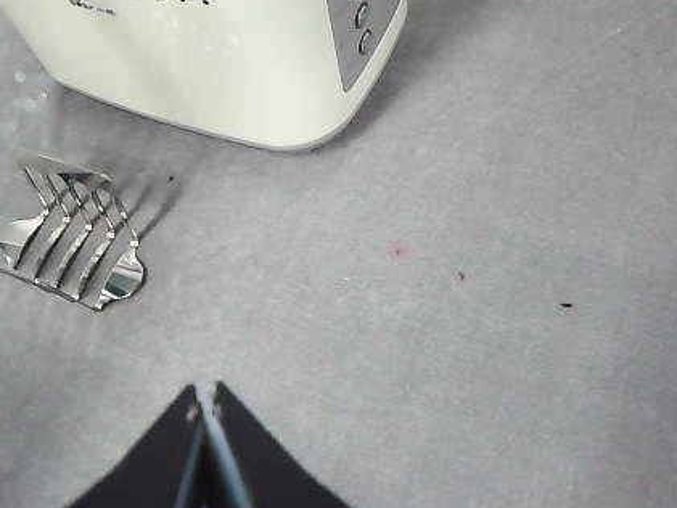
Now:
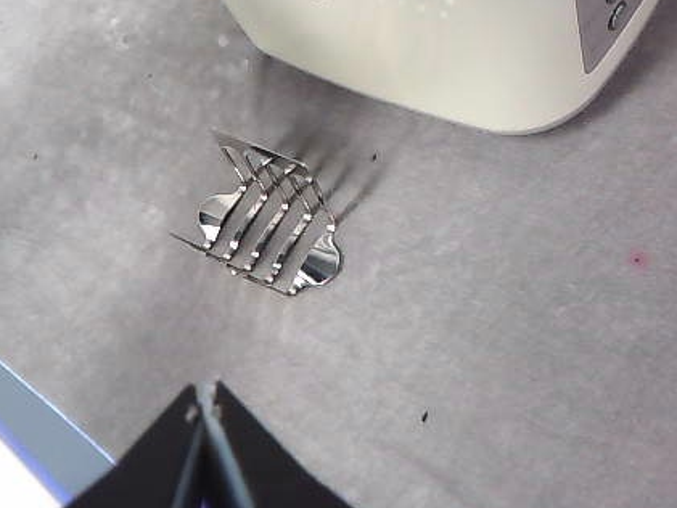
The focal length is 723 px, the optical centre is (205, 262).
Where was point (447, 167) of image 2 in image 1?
[237, 184]
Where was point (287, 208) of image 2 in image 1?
[90, 228]
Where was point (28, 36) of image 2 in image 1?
out of view
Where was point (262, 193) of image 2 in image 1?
[66, 215]
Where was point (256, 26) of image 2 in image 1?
[51, 50]
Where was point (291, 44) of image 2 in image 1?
[87, 71]
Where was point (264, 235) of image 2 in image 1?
[68, 256]
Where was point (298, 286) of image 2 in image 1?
[104, 301]
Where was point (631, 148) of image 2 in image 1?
[385, 160]
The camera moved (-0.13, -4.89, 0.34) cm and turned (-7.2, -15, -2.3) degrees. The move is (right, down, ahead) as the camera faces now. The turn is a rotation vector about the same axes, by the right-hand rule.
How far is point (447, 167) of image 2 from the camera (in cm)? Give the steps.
Same point in image 1: (237, 184)
Lens distortion: small
Without the rotation = (237, 184) rotated by (7.2, 15, 2.3) degrees = (442, 89)
Parallax in y = 89 - 167 = -78 px
Pixels from centre = 89 - 262 = -173 px
Depth = (focal length · move down - pixels from centre · move ahead) / parallax = (723 · (-4.89) - (-173) · 0.34) / (-78) = (-3535.47 - (-58.82)) / (-78) = -3476.65 / (-78) = 44.6 cm
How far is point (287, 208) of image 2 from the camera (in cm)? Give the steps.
Same point in image 1: (90, 228)
Lens distortion: small
Without the rotation = (90, 228) rotated by (7.2, 15, 2.3) degrees = (284, 135)
Parallax in y = 135 - 208 = -73 px
Pixels from centre = 135 - 262 = -127 px
Depth = (focal length · move down - pixels from centre · move ahead) / parallax = (723 · (-4.89) - (-127) · 0.34) / (-73) = (-3535.47 - (-43.18)) / (-73) = -3492.29 / (-73) = 47.8 cm
